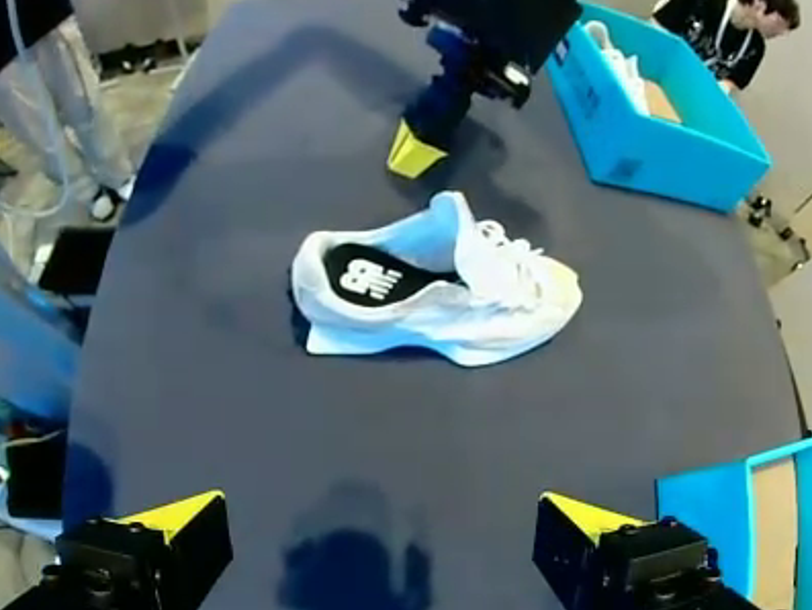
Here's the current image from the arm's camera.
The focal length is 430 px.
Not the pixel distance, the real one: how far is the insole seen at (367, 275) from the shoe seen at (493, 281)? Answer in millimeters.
113 millimeters

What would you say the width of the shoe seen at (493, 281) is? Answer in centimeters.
14.4 centimeters

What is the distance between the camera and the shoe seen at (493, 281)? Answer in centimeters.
34.8 centimeters

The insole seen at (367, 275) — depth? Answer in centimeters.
38.4 centimeters

